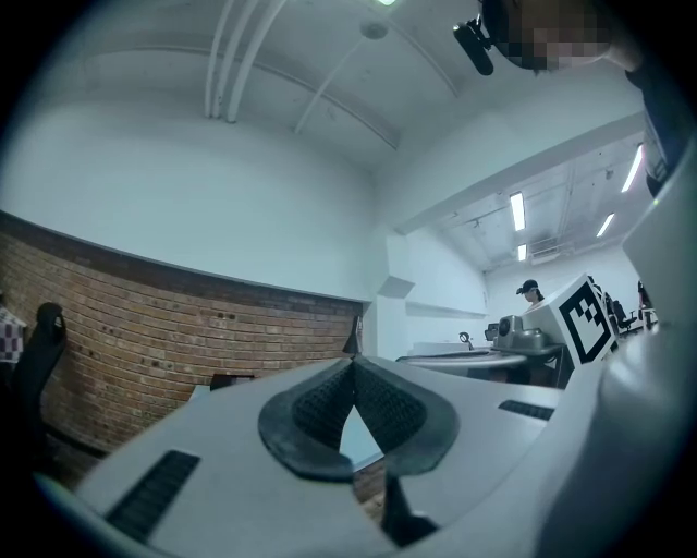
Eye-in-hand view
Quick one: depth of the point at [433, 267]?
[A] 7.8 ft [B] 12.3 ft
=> A
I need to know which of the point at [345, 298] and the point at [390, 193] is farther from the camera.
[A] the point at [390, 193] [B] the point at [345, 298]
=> A
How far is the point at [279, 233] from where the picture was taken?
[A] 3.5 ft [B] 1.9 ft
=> A
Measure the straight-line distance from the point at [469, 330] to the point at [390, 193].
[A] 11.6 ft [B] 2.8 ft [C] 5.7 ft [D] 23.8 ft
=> A
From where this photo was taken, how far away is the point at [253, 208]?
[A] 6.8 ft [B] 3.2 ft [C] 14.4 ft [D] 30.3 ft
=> B
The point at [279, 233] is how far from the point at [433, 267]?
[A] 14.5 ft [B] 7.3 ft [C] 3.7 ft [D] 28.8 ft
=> B
